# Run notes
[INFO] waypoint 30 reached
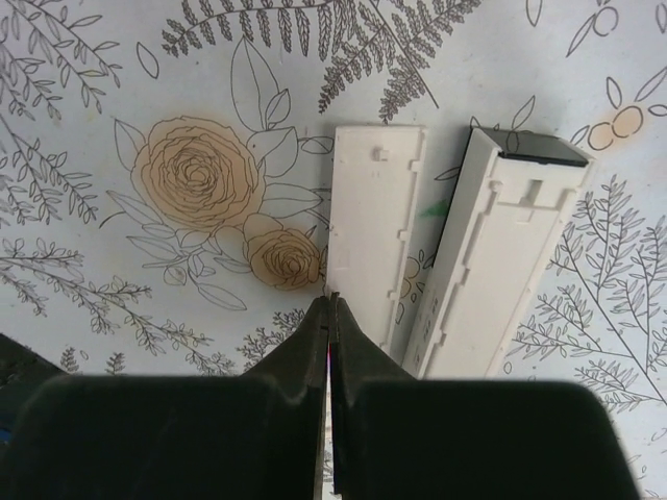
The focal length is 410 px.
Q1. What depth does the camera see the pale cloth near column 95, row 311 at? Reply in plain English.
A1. That's 16.1 cm.

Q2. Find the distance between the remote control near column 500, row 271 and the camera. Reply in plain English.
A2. Around 12.4 cm.

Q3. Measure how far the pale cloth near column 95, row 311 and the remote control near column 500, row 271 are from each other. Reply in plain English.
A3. Straight line: 15.1 cm.

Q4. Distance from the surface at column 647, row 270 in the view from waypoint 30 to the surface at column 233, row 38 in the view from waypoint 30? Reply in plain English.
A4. Roughly 16.6 cm in a straight line.

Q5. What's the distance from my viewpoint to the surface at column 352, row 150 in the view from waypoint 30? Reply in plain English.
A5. 12.4 cm from the camera.

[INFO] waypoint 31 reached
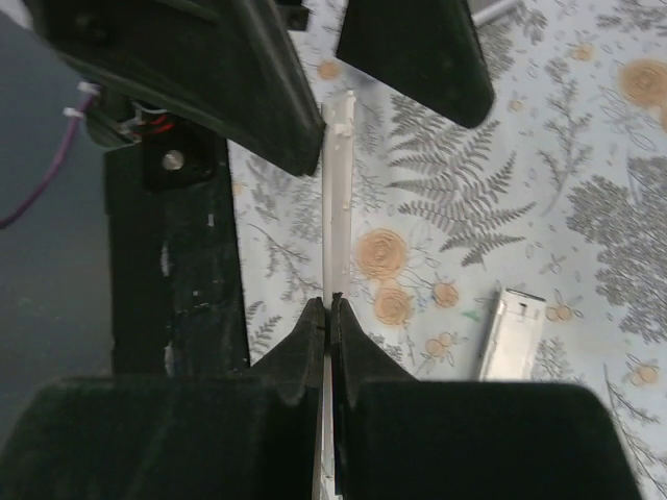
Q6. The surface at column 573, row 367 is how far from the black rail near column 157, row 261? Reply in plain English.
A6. I'd say 33.2 cm.

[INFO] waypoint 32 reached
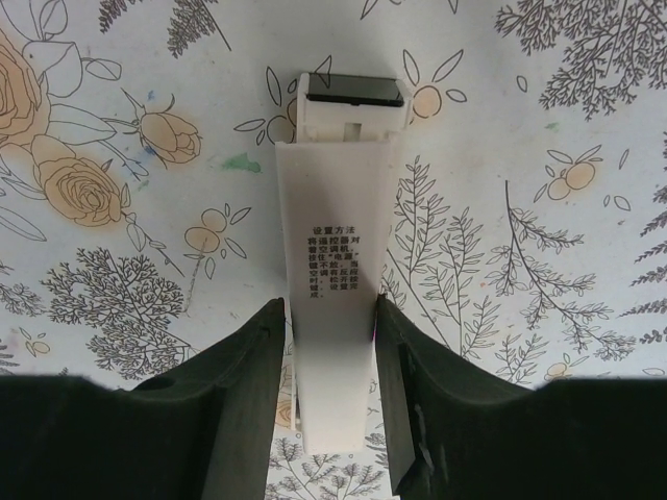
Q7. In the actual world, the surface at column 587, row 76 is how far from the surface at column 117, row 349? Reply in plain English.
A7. That's roughly 20.9 cm.

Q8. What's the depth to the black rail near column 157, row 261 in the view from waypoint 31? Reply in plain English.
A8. 35.5 cm from the camera.

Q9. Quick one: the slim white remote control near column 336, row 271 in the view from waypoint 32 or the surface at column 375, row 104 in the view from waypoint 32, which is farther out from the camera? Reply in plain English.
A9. That's the slim white remote control near column 336, row 271 in the view from waypoint 32.

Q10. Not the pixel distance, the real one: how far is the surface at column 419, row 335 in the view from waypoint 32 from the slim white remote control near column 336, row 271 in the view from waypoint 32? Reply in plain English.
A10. approx 3.4 cm

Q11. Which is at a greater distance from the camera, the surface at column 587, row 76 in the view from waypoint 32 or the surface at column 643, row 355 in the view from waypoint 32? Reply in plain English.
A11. The surface at column 643, row 355 in the view from waypoint 32 is further.

